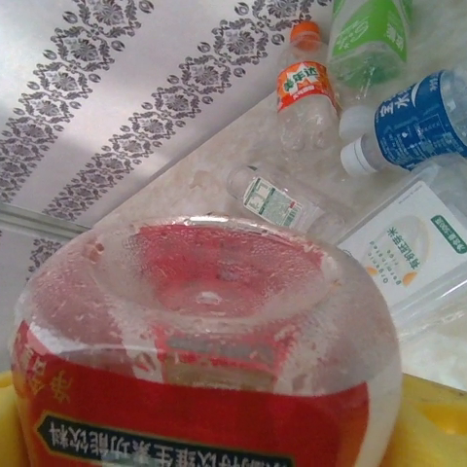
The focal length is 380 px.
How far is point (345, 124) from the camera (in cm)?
32.0
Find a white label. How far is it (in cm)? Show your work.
Position in the image: (414, 242)
Edge pixels: (382, 211), (436, 279)
Size in pixels = sqrt((436 - 382)**2 + (279 - 211)**2) = 87 px
Actual size ~ 5.7 cm
Distance = focal length * actual size / size in pixels = 380 * 5.7 / 87 = 24.9 cm
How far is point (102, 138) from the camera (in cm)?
57.8
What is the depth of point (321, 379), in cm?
5.6
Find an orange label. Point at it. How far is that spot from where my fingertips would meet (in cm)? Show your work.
Where the fingertips would meet: at (198, 382), depth ~ 9.3 cm
Orange label: at (305, 78), depth ~ 35.2 cm
Forward = object depth - fingertip depth = 35.2 - 9.3 = 25.9 cm
Right of the fingertips ~ 10.0 cm
Down from the fingertips ~ -18.3 cm
Total distance = sqrt(forward**2 + right**2 + down**2) = sqrt(25.9**2 + 10.0**2 + (-18.3)**2) = 33.3 cm
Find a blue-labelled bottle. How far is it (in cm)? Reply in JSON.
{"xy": [445, 114], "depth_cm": 23.8}
